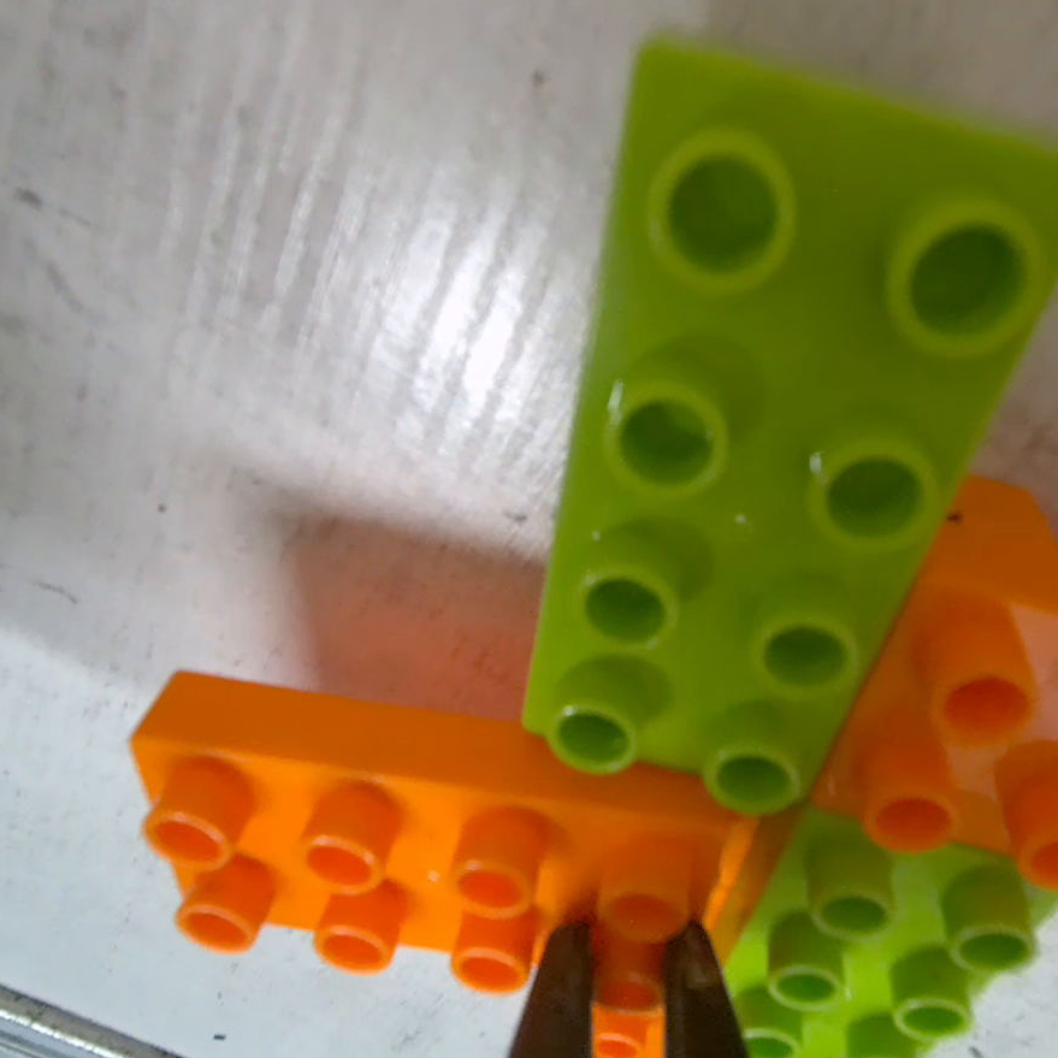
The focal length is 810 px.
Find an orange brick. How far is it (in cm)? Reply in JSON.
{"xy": [380, 827], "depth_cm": 8.6}
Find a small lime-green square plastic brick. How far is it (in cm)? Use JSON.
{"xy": [878, 938], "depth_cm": 8.6}
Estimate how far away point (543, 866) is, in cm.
8.9
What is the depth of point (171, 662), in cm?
11.6
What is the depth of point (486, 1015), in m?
0.162
